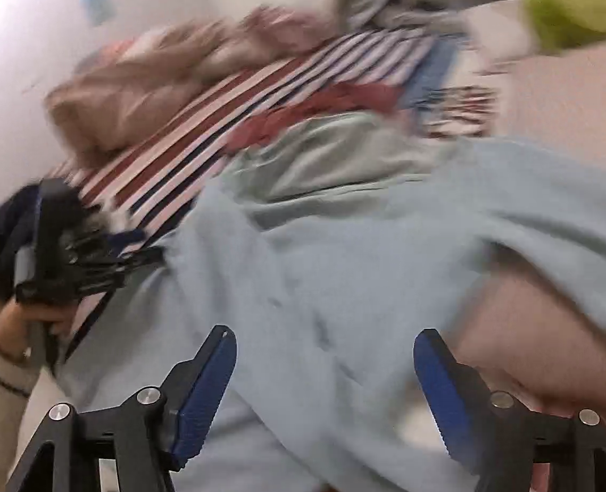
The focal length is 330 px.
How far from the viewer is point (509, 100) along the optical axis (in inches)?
17.65

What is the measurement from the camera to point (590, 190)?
153 mm

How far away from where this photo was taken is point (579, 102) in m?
0.27

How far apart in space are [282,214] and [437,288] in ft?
0.64

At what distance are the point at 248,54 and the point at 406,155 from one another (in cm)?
90.6

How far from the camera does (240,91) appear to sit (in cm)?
86.7

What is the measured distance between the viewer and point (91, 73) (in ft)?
2.23

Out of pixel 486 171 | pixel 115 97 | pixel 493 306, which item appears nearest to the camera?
pixel 493 306

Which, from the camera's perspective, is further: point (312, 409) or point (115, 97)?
point (115, 97)

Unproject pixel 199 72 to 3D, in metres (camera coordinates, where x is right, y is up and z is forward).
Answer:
(-0.375, 0.615, 1.006)

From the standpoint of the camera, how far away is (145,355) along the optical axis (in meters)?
0.29

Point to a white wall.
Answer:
[10,46]

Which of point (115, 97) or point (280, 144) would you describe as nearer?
point (280, 144)

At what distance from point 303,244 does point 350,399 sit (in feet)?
0.56

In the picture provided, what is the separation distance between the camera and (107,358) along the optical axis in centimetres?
30.2

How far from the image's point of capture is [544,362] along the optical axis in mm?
152

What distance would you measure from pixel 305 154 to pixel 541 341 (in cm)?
31.7

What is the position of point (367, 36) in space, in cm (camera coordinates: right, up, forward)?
(23.5, 80.1, 105.0)
